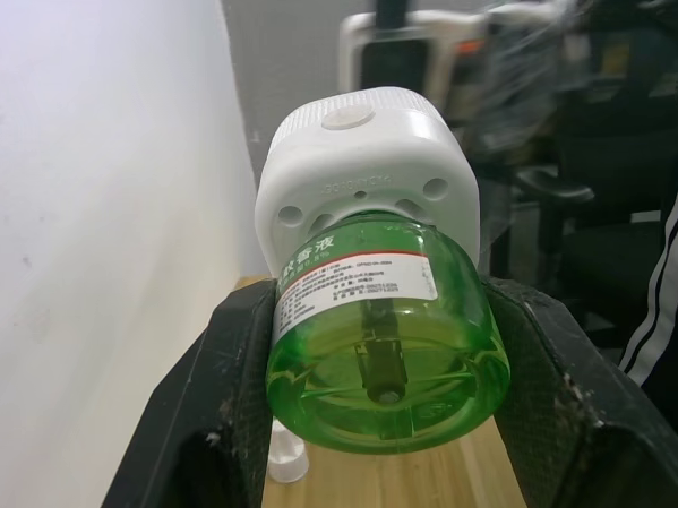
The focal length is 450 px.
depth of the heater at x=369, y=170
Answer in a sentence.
The distance between the lens and the heater at x=369, y=170 is 93 mm.
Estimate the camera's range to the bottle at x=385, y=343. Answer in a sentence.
The estimated depth of the bottle at x=385, y=343 from the camera is 67 mm.
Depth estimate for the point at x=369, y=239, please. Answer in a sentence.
The point at x=369, y=239 lies at roughly 77 mm from the camera.
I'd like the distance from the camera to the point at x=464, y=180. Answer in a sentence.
In camera coordinates, the point at x=464, y=180 has a depth of 95 mm.
